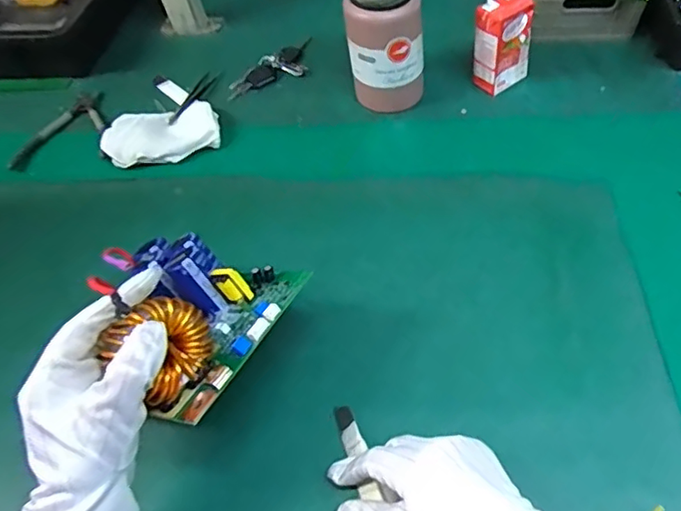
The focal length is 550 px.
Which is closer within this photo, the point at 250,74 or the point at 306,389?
the point at 306,389

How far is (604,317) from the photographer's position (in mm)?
474

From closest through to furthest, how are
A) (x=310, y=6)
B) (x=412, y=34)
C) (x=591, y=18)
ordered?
1. (x=412, y=34)
2. (x=591, y=18)
3. (x=310, y=6)

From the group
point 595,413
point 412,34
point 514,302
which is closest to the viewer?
point 595,413

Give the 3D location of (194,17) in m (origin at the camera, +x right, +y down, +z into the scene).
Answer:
(-0.207, -0.347, 0.820)

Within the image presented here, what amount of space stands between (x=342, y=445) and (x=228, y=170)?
1.127 ft

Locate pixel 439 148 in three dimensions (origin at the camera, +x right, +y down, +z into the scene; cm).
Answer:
(11.8, -12.6, 63.1)

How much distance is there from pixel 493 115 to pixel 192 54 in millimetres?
420

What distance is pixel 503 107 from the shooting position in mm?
657

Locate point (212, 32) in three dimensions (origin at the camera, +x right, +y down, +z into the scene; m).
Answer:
(-0.180, -0.325, 0.815)

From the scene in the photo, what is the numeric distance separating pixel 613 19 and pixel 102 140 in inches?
25.78

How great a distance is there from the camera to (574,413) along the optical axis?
43.1cm

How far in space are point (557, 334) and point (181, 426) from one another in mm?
320

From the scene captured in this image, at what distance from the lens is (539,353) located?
0.467 metres

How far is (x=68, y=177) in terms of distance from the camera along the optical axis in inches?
24.97

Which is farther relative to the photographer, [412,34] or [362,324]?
[412,34]

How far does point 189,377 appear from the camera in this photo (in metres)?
0.389

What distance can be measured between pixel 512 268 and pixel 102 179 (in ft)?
1.467

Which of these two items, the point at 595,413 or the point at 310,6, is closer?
the point at 595,413

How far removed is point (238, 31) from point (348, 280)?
0.461 m

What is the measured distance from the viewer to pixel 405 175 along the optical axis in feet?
2.022

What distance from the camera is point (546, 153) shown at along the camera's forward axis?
0.597m

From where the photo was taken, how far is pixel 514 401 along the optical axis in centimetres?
44.9
